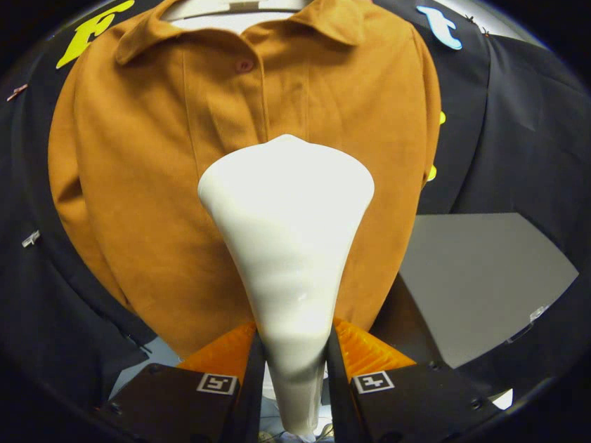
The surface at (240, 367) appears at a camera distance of 81mm.
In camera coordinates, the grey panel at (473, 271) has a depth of 271mm.
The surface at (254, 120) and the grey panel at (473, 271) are 375mm apart.
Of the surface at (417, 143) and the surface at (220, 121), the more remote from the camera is the surface at (417, 143).
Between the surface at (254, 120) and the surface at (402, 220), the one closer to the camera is the surface at (254, 120).
